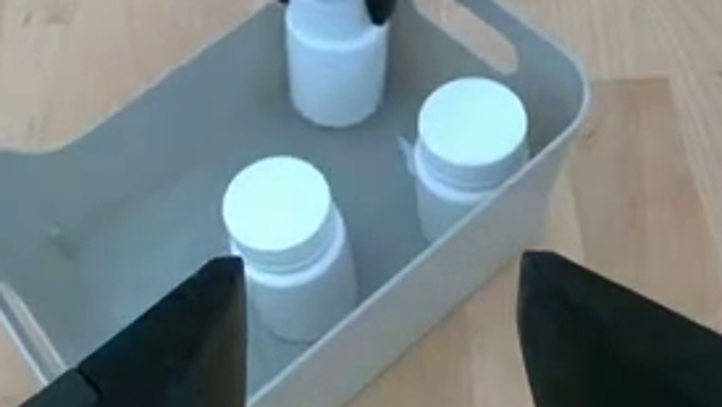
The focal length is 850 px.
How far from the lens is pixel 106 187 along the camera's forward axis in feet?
1.115

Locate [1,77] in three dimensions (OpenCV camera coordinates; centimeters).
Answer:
(-18.1, -6.3, 40.8)

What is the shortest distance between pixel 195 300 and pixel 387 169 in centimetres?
27.0

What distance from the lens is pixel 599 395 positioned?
3.38 inches

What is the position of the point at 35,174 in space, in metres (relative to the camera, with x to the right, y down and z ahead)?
(-0.122, -0.011, 0.308)

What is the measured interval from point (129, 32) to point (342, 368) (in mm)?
224

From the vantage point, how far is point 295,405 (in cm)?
27.4

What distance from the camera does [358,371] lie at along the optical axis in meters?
0.295

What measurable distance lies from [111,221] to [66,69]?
0.102 meters

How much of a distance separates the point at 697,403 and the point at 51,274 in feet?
1.000

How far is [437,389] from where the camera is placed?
317mm

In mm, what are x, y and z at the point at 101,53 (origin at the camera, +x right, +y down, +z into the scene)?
(-131, -75, 411)

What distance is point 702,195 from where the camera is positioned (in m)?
0.347

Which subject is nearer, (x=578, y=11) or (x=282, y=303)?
(x=282, y=303)

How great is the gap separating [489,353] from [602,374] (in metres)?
0.242

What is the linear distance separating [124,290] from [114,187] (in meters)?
0.042

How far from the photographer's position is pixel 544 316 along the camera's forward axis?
98mm

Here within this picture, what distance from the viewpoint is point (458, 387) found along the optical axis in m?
0.317

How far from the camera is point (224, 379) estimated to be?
87mm
